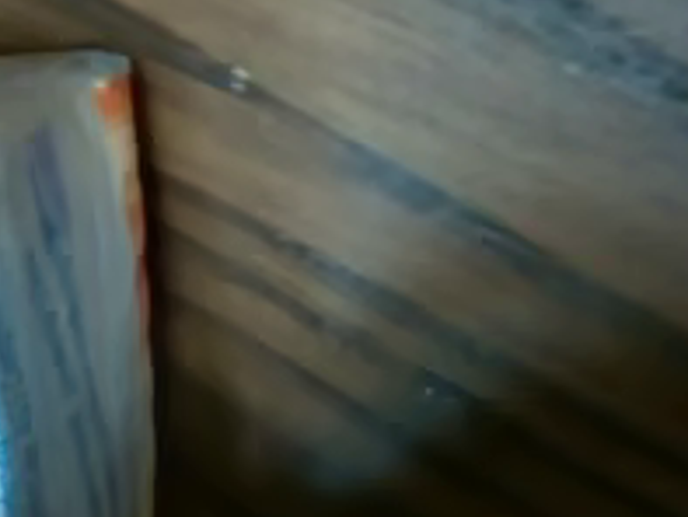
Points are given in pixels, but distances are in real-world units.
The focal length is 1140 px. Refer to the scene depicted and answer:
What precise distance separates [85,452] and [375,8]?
3.4 centimetres

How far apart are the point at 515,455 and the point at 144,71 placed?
0.034m

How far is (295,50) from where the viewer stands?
0.071m

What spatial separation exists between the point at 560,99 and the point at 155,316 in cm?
3.2

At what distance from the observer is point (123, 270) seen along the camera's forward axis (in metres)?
0.078

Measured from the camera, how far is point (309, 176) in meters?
0.073

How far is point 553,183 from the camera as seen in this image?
0.223 feet

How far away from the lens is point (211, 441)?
85 mm

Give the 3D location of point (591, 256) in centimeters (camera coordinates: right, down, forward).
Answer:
(1.3, 0.0, 6.9)

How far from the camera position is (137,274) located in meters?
0.079

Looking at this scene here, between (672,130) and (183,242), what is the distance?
1.22 inches

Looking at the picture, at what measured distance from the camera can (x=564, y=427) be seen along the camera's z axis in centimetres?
7.3

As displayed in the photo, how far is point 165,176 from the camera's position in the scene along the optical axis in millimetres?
78

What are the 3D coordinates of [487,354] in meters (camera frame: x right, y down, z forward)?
(0.008, 0.006, 0.073)

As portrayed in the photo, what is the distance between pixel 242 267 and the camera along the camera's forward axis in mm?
78

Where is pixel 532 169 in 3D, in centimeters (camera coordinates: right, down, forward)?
(1.0, -0.5, 6.8)
